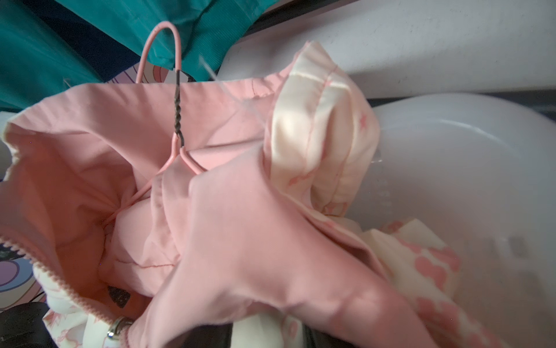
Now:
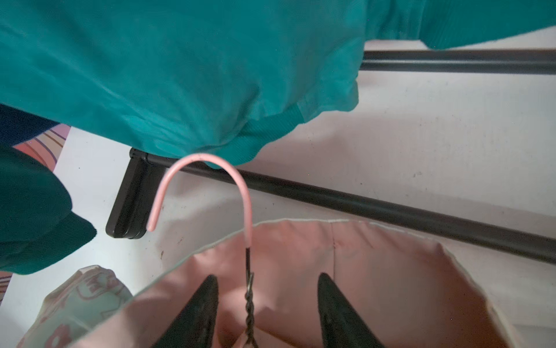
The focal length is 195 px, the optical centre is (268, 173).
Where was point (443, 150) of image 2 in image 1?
[432, 49]
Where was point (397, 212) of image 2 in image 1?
hidden
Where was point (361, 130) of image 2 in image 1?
[346, 55]
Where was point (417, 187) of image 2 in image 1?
[399, 94]
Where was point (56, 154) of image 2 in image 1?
hidden
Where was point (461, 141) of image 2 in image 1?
[456, 34]
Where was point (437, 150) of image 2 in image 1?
[425, 51]
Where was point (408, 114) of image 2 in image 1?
[396, 26]
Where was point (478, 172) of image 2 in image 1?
[476, 60]
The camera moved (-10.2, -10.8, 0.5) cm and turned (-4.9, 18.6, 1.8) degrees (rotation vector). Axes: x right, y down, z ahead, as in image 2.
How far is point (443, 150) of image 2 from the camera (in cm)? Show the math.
Same point in image 1: (432, 49)
Lens distortion: small, but non-square pixels can throw off triangulation
Depth by eye ~ 21.1 cm
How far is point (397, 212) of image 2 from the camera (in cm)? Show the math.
Same point in image 1: hidden, so can't triangulate
Depth by eye ~ 18.7 cm
